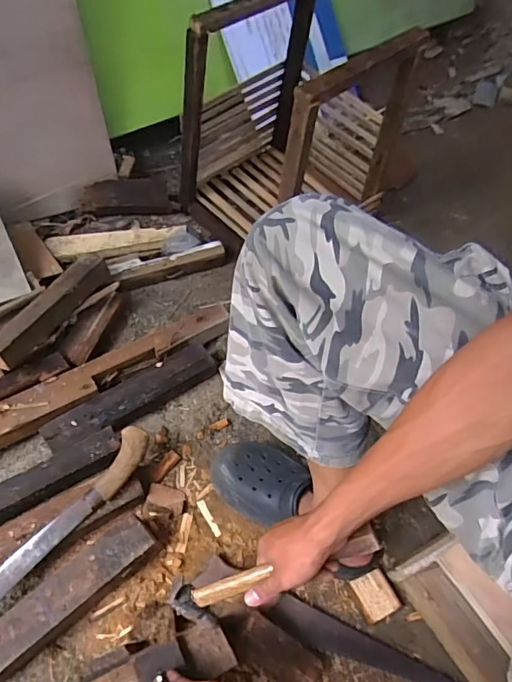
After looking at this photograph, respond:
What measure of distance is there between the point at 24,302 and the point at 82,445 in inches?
12.32

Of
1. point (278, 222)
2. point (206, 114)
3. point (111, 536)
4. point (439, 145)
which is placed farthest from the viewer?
point (439, 145)

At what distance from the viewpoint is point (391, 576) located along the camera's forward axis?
72.5 cm

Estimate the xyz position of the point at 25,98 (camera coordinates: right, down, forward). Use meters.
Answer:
(-0.475, -0.483, 1.059)

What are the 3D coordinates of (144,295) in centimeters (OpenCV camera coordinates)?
(-23.2, -8.5, 102.5)

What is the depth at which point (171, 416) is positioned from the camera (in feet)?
2.823

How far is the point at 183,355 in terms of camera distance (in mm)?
891

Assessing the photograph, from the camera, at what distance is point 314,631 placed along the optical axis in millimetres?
684

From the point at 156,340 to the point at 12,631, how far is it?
515mm

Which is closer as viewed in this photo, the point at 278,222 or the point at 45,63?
the point at 278,222

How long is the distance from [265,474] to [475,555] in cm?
32.5

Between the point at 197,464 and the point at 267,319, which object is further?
the point at 197,464

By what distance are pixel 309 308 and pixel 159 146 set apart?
0.955 meters

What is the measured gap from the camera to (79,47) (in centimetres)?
112.1

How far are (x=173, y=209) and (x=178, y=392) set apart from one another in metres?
0.473

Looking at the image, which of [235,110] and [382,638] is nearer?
[382,638]

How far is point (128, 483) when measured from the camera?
28.90 inches

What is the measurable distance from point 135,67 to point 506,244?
3.317 feet

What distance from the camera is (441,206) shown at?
1280mm

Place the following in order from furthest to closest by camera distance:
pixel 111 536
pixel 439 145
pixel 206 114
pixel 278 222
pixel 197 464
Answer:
pixel 439 145 > pixel 206 114 > pixel 197 464 > pixel 111 536 > pixel 278 222

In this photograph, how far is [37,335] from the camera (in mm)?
894

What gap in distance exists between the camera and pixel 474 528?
1.617ft

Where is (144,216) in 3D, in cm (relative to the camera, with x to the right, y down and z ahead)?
(-25.3, -26.3, 113.5)
